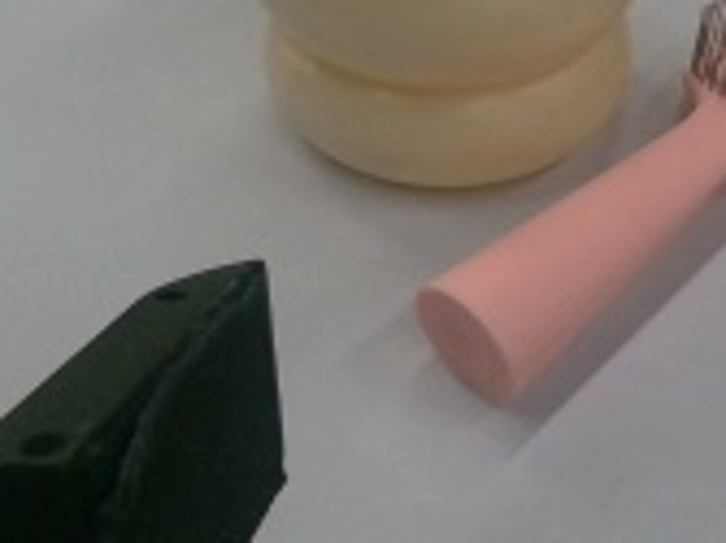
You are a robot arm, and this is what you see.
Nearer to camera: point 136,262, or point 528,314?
point 528,314
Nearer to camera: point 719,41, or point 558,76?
point 558,76
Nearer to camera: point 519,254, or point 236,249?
point 519,254
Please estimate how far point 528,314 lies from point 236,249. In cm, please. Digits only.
8.7
